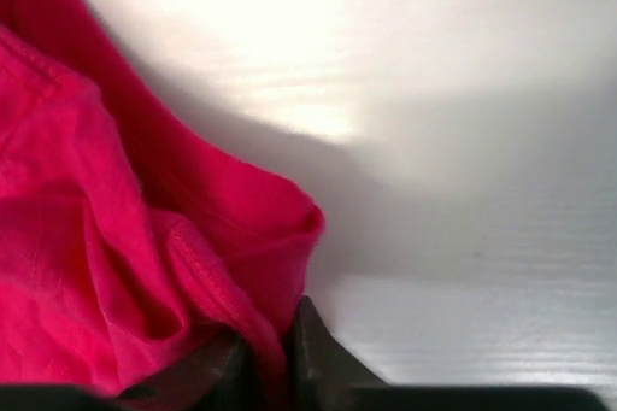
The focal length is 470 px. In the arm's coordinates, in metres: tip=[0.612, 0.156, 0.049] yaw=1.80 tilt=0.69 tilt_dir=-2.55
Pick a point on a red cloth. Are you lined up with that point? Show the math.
Red cloth: pixel (82, 238)
Where the gripper would land if lowered straight down: (279, 306)
Offset right in the image: about -0.067 m
Offset up in the image: about 0.019 m
Image right, in the arm's axes = (cos(yaw), sin(yaw)) = (cos(1.80), sin(1.80)) = (-0.227, 0.974)
Image up, in the arm's axes = (-sin(yaw), cos(yaw)) = (-0.974, -0.227)
Move = offset right * image right + offset up * image up = -0.067 * (-0.227, 0.974) + 0.019 * (-0.974, -0.227) = (-0.003, -0.070) m
New position = tip + move = (0.612, 0.156) + (-0.003, -0.070) = (0.609, 0.086) m
Length of the move = sqrt((-0.003)^2 + (-0.070)^2) = 0.070 m
Lined up (within 0.02 m)? 0.070 >= 0.02, so no
